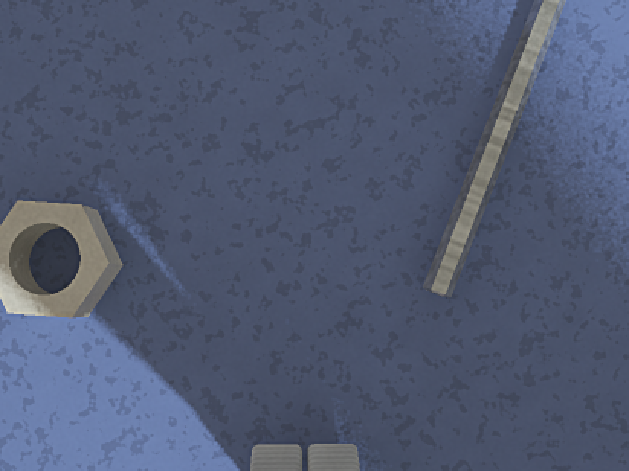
The distance from the camera to the hex key near (521, 72) is 164 mm.
From the lens, the nut near (20, 244) is about 163 mm away.
The direct distance between the spot at pixel (310, 442) and the nut near (20, 244) works out to 61 mm.
From the viewpoint of this photo, the spot at pixel (416, 253) is 167 mm away.
